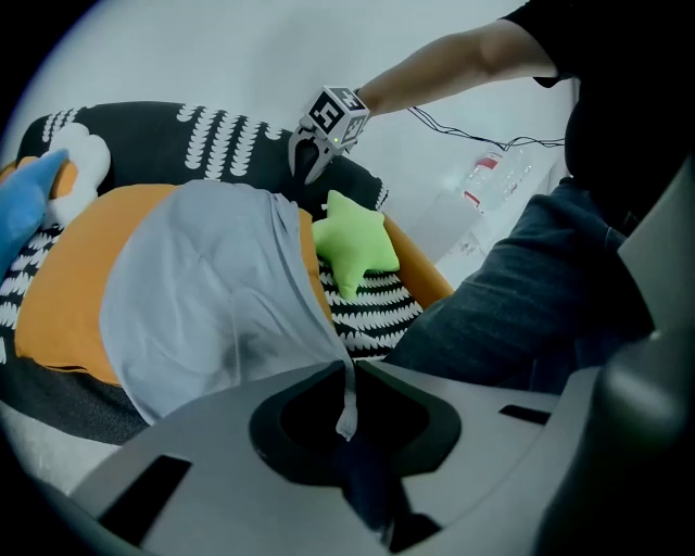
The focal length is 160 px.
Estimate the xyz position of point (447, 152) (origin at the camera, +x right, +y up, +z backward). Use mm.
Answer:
(512, 648, -628)

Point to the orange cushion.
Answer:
(66, 292)

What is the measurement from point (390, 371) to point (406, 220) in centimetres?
97.3

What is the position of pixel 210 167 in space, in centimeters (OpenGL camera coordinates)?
(-37.3, 30.7, -31.6)

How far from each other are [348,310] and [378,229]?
0.273 metres

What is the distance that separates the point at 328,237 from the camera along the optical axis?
1.403 ft

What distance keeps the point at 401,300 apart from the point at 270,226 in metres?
0.431

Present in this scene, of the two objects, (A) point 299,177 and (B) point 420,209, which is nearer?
(A) point 299,177

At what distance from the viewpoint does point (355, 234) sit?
0.440m

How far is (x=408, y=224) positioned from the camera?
36.76 inches

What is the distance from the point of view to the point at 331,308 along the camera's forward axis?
14.46 inches

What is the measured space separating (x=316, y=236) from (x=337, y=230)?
5.8cm

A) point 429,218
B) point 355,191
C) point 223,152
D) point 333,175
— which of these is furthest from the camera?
point 429,218

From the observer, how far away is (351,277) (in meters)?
0.416

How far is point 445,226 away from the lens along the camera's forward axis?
2.610 ft

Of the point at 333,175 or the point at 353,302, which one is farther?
the point at 333,175

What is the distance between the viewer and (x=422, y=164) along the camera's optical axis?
65.2cm

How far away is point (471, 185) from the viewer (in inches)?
27.86
